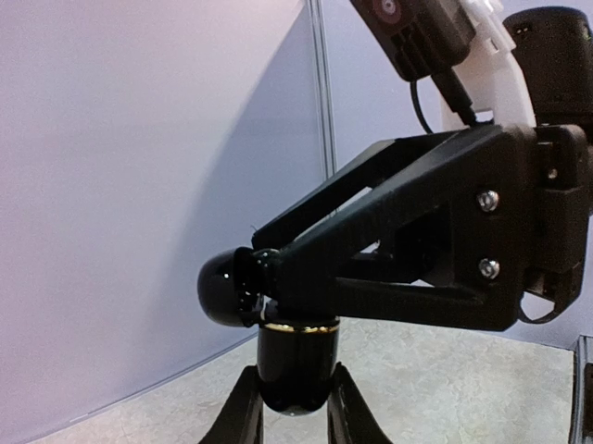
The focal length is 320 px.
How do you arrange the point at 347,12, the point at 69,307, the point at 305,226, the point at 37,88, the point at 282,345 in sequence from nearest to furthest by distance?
1. the point at 282,345
2. the point at 305,226
3. the point at 37,88
4. the point at 69,307
5. the point at 347,12

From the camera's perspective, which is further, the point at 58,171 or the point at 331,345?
the point at 58,171

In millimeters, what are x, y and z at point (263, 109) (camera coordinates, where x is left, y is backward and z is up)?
(74, -731, 261)

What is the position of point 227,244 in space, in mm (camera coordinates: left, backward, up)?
(149, -693, -61)

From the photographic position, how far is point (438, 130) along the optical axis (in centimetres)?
67.8

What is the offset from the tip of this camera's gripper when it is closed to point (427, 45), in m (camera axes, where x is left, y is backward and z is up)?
(-0.048, -0.003, 0.115)

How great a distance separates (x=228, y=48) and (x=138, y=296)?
56.2 cm

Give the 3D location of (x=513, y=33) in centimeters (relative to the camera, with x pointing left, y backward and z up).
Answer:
(-11.7, -12.0, 9.8)

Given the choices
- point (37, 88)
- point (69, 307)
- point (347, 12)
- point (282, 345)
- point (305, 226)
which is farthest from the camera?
point (347, 12)

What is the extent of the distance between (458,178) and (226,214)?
638mm

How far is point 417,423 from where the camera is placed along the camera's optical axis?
41.7 centimetres

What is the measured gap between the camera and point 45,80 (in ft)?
1.241

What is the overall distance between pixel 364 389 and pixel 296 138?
0.624m

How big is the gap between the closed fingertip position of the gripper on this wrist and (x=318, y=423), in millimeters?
464

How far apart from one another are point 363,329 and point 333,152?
0.500 metres

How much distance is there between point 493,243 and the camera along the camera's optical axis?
8.0 centimetres

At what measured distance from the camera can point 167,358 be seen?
59.5 cm

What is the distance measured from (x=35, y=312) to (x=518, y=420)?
0.835 m

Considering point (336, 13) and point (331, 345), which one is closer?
point (331, 345)

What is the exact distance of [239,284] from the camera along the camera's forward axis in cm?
7.8

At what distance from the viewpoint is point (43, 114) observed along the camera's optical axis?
1.270 ft

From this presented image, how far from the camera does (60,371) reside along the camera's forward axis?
426 millimetres

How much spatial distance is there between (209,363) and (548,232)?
0.692 m

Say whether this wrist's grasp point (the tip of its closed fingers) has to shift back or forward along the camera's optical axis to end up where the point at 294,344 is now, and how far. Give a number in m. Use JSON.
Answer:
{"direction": "back", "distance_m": 0.020}

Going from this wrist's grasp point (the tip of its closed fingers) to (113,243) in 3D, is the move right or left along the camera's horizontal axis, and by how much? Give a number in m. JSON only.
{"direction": "left", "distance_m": 0.326}

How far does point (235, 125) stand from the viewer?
67.7 centimetres

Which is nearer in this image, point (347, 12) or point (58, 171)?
point (58, 171)
